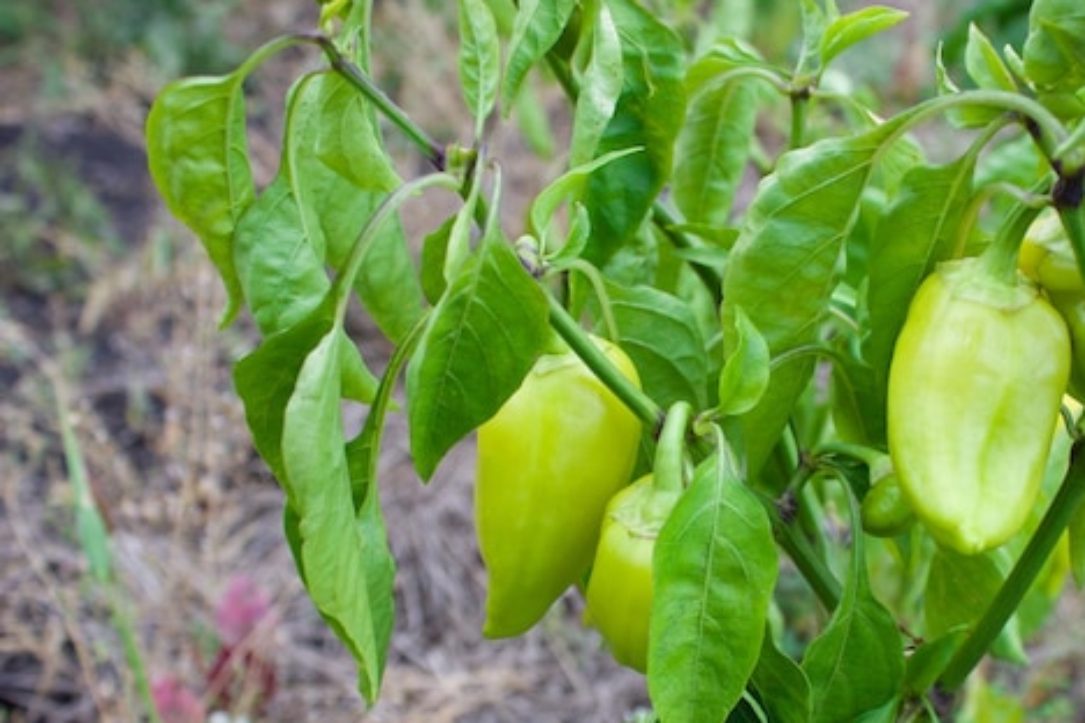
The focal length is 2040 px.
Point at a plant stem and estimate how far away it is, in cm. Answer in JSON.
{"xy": [381, 100], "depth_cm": 63.9}
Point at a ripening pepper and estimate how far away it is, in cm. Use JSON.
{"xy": [548, 483], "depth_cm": 65.1}
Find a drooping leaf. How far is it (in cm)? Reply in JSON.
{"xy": [332, 513], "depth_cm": 58.3}
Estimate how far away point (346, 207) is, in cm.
70.4
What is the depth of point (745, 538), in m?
0.606
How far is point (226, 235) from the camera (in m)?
0.672
